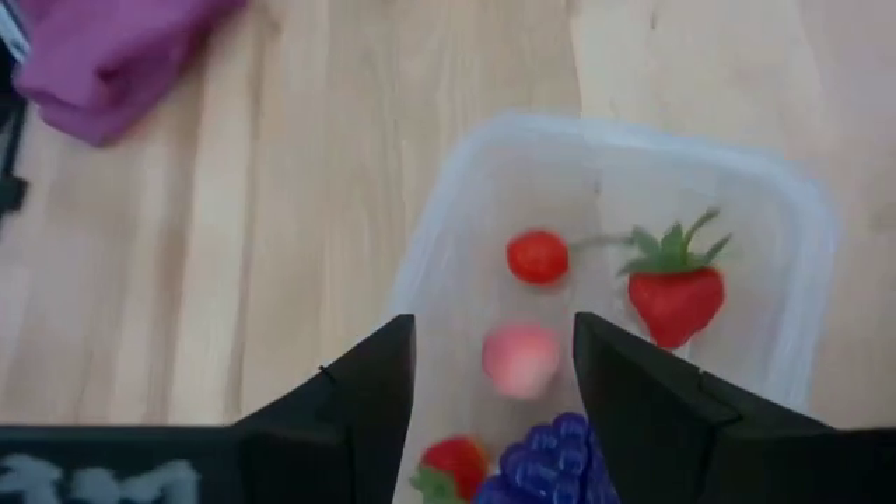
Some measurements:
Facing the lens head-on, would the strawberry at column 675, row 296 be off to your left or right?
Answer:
Left.
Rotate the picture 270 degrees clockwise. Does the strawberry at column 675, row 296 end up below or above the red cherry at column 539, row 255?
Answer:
Above.
